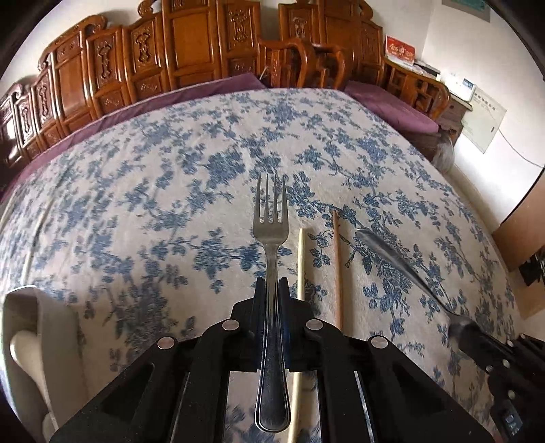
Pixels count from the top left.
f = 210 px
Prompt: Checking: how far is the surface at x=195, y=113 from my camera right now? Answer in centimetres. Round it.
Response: 34 centimetres

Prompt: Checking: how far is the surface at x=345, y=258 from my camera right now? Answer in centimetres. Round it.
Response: 18 centimetres

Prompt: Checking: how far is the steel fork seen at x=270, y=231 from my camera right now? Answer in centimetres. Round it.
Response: 16 centimetres

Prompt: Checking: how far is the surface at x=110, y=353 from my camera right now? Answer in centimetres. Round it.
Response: 12 centimetres

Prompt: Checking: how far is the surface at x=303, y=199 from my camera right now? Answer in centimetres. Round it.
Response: 22 centimetres

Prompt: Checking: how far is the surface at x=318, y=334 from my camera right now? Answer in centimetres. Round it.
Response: 7 centimetres

